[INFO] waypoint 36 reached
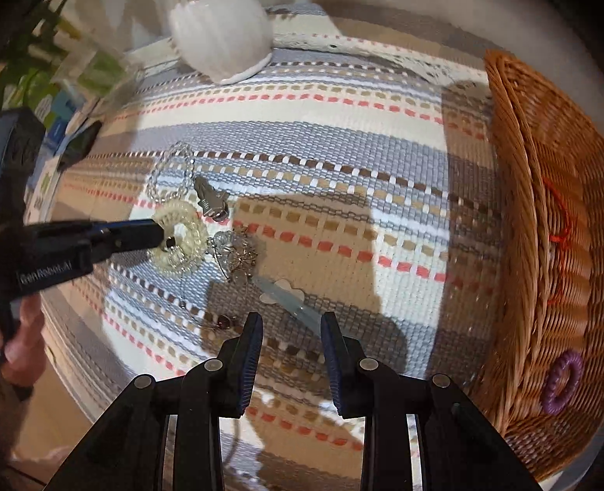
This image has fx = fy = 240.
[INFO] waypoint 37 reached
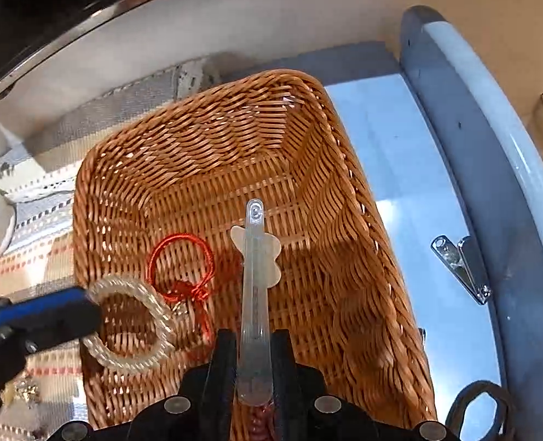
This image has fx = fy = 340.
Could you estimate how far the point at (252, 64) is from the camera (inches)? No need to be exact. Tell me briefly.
Somewhere near 13 inches.
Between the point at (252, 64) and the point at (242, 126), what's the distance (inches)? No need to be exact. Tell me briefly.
roughly 5 inches
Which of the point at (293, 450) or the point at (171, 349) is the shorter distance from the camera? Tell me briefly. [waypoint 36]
Should be the point at (293, 450).
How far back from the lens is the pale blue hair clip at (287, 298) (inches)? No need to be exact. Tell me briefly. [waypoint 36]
Close to 6 inches.
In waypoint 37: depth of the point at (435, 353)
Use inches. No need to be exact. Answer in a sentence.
That's 7 inches.
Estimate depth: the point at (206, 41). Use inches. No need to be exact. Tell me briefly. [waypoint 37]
Approximately 11 inches.
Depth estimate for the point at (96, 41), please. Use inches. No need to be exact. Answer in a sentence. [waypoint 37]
I'd estimate 10 inches.
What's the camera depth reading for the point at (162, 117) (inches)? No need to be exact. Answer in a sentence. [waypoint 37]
The camera is 9 inches from the point at (162, 117).
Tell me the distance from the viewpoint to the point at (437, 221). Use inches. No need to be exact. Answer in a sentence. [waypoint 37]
I'd say 9 inches.
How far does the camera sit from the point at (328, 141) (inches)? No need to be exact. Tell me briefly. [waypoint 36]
7 inches, roughly.
